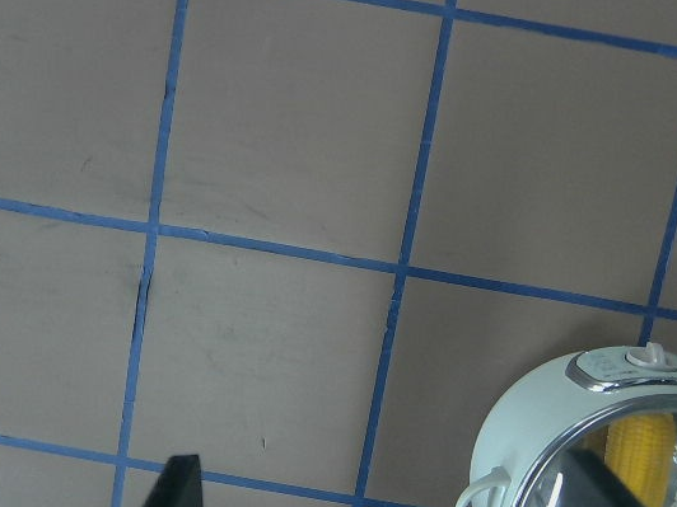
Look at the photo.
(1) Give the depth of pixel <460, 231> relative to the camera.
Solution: The camera is 55.3 cm from pixel <460, 231>.
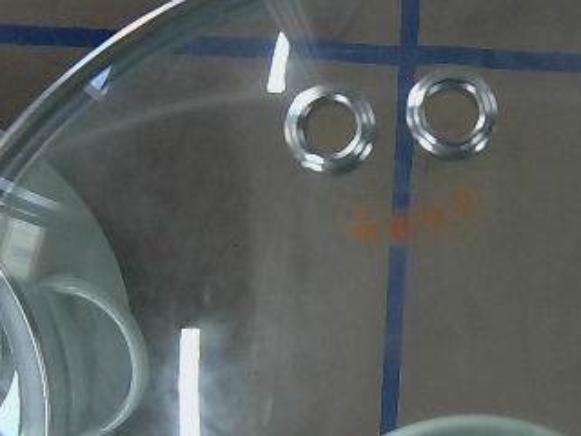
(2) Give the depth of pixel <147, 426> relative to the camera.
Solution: The camera is 23.5 cm from pixel <147, 426>.
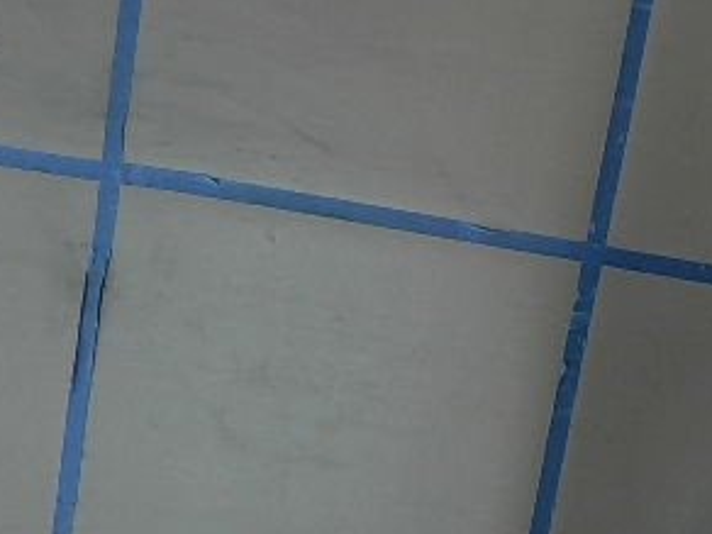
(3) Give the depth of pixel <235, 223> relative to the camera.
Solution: The camera is 56.3 cm from pixel <235, 223>.
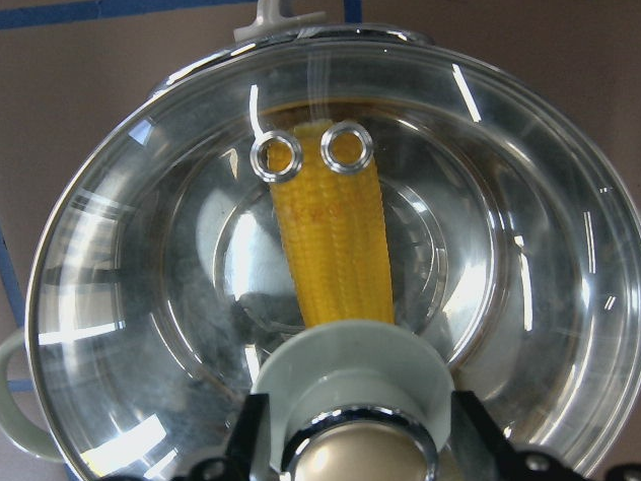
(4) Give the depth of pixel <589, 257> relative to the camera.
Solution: The camera is 19.1 cm from pixel <589, 257>.
